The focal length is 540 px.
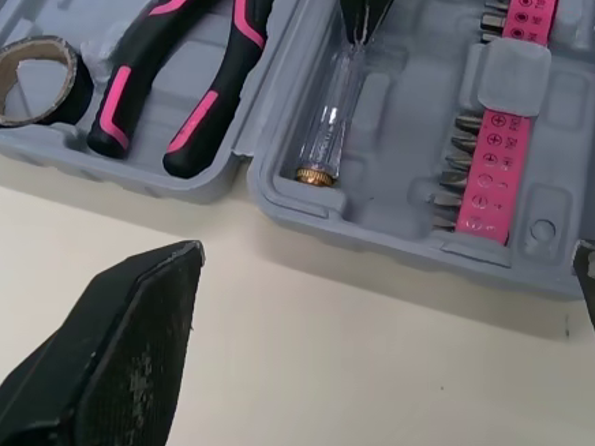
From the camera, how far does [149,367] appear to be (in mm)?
75

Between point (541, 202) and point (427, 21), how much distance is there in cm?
8.2

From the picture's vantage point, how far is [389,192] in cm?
18.0

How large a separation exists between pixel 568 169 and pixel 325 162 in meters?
0.08

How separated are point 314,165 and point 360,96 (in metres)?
0.03

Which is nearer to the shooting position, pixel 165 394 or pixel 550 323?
pixel 165 394

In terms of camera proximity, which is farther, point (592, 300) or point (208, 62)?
point (208, 62)

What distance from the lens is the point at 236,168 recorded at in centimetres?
18.9

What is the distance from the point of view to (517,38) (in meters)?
0.19

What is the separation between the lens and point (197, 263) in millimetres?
100

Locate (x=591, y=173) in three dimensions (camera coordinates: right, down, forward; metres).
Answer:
(0.099, -0.017, 0.173)

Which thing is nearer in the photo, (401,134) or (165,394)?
(165,394)

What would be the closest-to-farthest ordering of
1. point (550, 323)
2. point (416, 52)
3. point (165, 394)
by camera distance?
point (165, 394) < point (550, 323) < point (416, 52)

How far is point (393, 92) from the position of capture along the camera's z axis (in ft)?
0.63

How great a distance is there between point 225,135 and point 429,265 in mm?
82

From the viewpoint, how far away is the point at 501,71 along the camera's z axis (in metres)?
0.18

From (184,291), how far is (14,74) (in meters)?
0.17

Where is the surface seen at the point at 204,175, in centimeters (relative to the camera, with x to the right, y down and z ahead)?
(-3.0, -1.6, 17.9)

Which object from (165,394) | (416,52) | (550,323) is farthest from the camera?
(416,52)

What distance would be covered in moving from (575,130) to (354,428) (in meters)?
0.13

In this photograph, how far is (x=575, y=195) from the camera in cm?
17.5

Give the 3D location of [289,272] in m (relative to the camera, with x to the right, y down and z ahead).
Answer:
(-0.002, 0.016, 0.180)

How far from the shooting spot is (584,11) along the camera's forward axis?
0.20m
